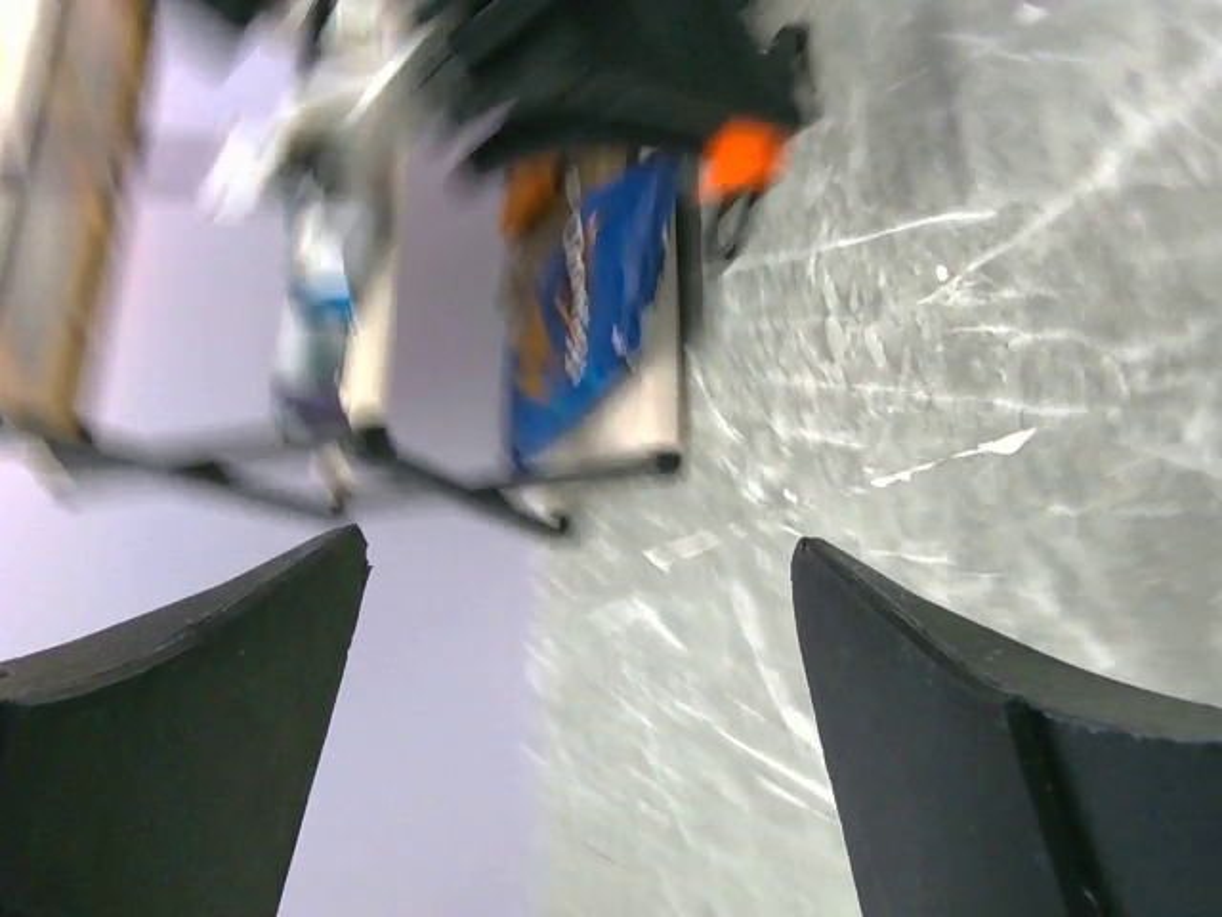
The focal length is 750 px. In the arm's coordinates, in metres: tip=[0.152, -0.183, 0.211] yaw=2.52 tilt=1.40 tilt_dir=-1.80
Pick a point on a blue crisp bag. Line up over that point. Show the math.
Blue crisp bag: pixel (594, 308)
Where the gripper would land: (1200, 596)
Offset right in the image ≈ -0.328 m
Offset up in the image ≈ 0.230 m
Image right, in the arm's axes = (cos(yaw), sin(yaw)) = (cos(2.52), sin(2.52)) = (-0.813, 0.582)
Image up, in the arm's axes = (-sin(yaw), cos(yaw)) = (-0.582, -0.813)
Move = offset right × image right + offset up × image up = -0.328 × (-0.813, 0.582) + 0.230 × (-0.582, -0.813) = (0.133, -0.378) m
Target = tip + move = (0.152, -0.183) + (0.133, -0.378) = (0.285, -0.561) m
Length of the move = √(0.133² + (-0.378)²) = 0.401 m
Lined up already (within 0.02 m)? 0.401 ≥ 0.02, so no
